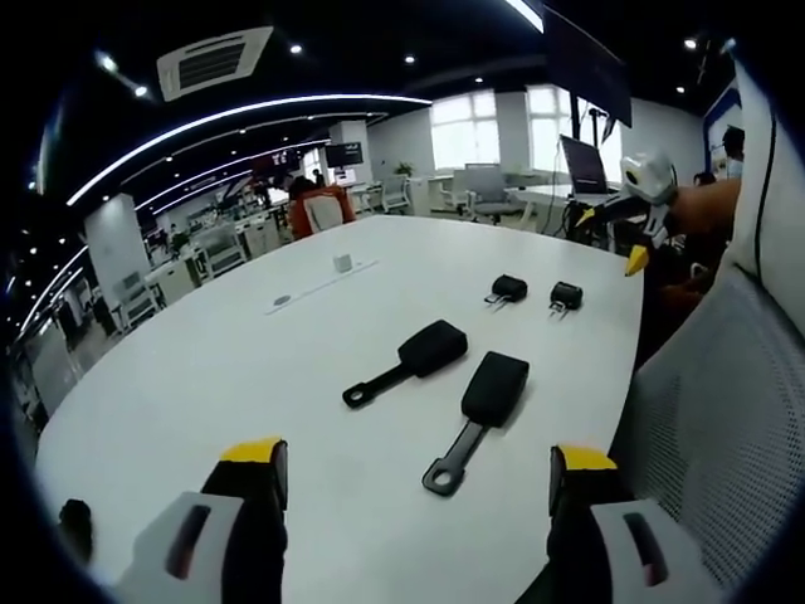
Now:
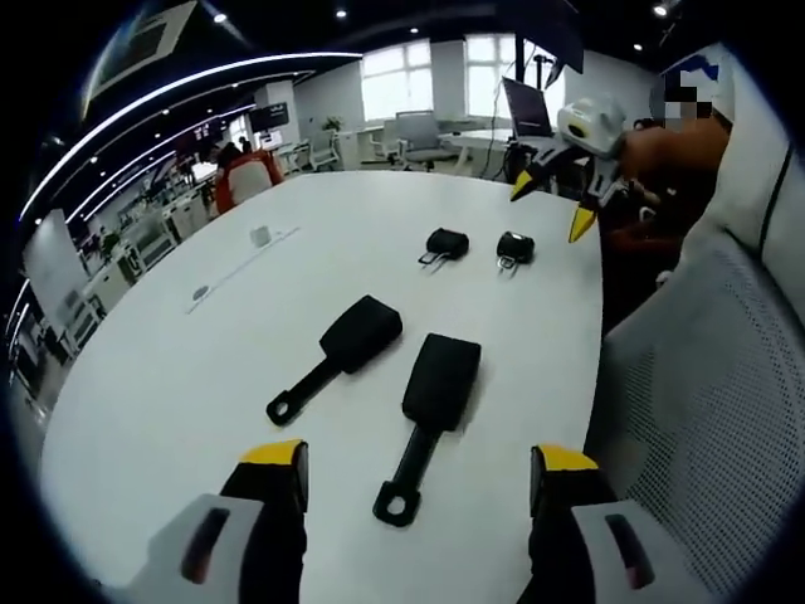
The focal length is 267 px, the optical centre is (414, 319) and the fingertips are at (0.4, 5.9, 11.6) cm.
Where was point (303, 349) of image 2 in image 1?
[381, 355]
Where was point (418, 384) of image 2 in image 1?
[475, 388]
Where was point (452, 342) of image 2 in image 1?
[506, 359]
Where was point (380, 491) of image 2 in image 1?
[431, 466]
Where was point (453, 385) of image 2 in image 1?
[504, 392]
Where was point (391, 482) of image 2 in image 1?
[442, 460]
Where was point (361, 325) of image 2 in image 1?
[434, 341]
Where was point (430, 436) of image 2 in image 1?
[480, 429]
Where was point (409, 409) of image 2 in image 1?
[465, 406]
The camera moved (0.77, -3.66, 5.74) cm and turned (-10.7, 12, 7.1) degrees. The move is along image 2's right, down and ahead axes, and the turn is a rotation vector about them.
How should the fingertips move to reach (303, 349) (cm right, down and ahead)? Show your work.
Match in image 1: (381, 355)
Lens distortion: small
With the camera's turn undone = (381, 355) rotated by (10.7, -12, -7.1) degrees = (324, 313)
Shift in y = 313 - 349 = -36 px
Pixels from centre = 313 - 319 = -6 px
Depth = (focal length * move down - pixels from centre * move ahead) / shift = (267 * (-3.66) - (-6) * 5.74) / (-36) = (-977.22 - (-34.44)) / (-36) = -942.78 / (-36) = 26.2 cm
Right of the camera: about -11.7 cm
Down from the camera: about 3.1 cm
From the fingertips = (right, down, depth) - fingertips = (-11.7, 3.1, 26.2) - (0.4, 5.9, 11.6) = (-12.1, -2.8, 14.6) cm
Between the fingers? no
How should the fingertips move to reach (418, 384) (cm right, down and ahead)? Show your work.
Match in image 1: (475, 388)
Lens distortion: small
With the camera's turn undone = (475, 388) rotated by (10.7, -12, -7.1) degrees = (422, 331)
Shift in y = 331 - 384 = -53 px
Pixels from centre = 331 - 319 = 12 px
Depth = (focal length * move down - pixels from centre * move ahead) / shift = (267 * (-3.66) - 12 * 5.74) / (-53) = (-977.22 - 68.88) / (-53) = -1046.1 / (-53) = 19.7 cm
Right of the camera = (x - centre x) * depth / focal length = (418 - 414) * 19.7 / 267 = 0.3 cm
Down from the camera = (y - centre y) * depth / focal length = (384 - 319) * 19.7 / 267 = 4.8 cm
From the fingertips = (right, down, depth) - fingertips = (0.3, 4.8, 19.7) - (0.4, 5.9, 11.6) = (-0.1, -1.1, 8.1) cm
Between the fingers? no
